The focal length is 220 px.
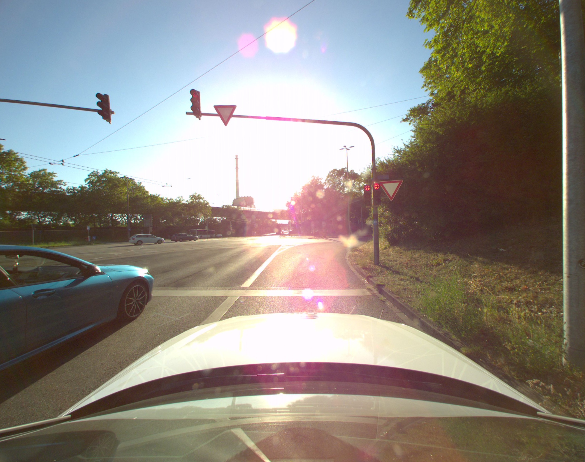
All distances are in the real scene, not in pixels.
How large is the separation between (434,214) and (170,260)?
13269mm

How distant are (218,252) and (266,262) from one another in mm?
6789

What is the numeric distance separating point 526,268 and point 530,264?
0.54 ft

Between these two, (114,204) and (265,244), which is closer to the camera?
(265,244)

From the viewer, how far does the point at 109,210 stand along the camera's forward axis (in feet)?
180

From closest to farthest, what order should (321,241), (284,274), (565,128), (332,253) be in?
(565,128) → (284,274) → (332,253) → (321,241)

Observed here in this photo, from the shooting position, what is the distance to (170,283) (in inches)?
252

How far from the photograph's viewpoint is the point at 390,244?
12.1m

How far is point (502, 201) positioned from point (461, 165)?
1.80 m

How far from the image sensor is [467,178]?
831cm

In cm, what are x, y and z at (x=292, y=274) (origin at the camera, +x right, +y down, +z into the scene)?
(-15, 151, 744)

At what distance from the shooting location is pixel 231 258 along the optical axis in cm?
1201

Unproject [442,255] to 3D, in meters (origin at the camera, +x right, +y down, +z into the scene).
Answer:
(4.85, 0.84, 7.29)

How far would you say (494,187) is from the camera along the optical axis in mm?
7798

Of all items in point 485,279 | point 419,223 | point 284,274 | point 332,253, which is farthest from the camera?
point 332,253

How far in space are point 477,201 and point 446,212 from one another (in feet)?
4.65

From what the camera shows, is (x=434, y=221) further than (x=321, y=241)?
No

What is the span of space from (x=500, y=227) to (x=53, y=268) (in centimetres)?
1133

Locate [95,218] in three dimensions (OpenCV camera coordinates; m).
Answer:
(-53.18, -2.95, 57.95)

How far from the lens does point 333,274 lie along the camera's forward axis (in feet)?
24.1

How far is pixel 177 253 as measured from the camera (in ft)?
52.3

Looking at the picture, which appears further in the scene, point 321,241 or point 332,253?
point 321,241

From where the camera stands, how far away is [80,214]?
53.5 metres
